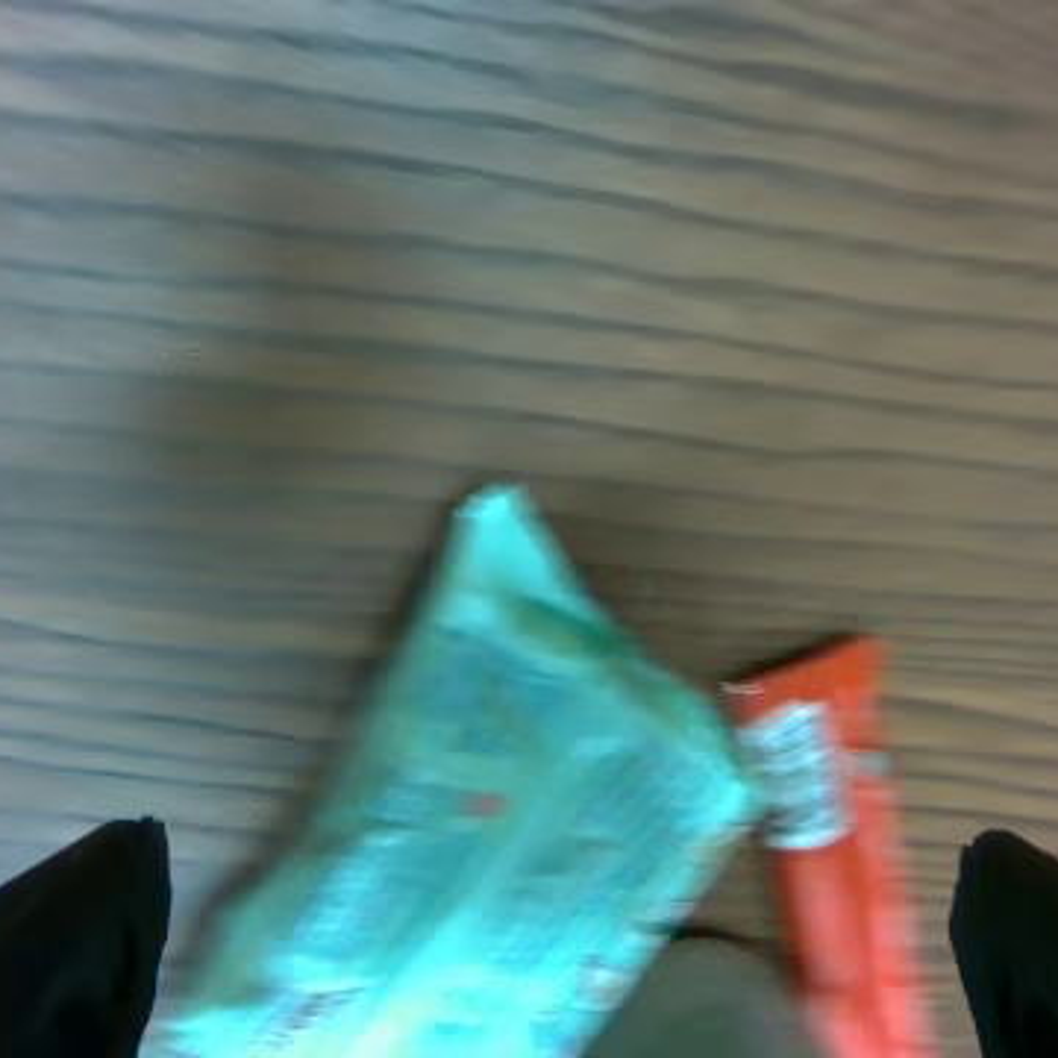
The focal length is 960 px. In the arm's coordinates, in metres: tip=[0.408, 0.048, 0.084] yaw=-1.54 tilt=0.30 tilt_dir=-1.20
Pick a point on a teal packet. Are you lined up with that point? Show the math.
Teal packet: pixel (474, 897)
Where the gripper would land: (437, 568)
Offset right in the image ≈ 0.001 m
Offset up in the image ≈ -0.058 m
Image right, in the arm's axes = (cos(yaw), sin(yaw)) = (cos(-1.54), sin(-1.54)) = (0.031, -1.000)
Image up, in the arm's axes = (-sin(yaw), cos(yaw)) = (1.000, 0.031)
Move = offset right × image right + offset up × image up = 0.001 × (0.031, -1.000) + (-0.058) × (1.000, 0.031) = (-0.058, -0.003) m
New position = tip + move = (0.408, 0.048) + (-0.058, -0.003) = (0.350, 0.045) m
Distance to move = √((-0.058)² + (-0.003)²) = 0.058 m
Lined up (within 0.02 m)? 0.058 ≥ 0.02, so no
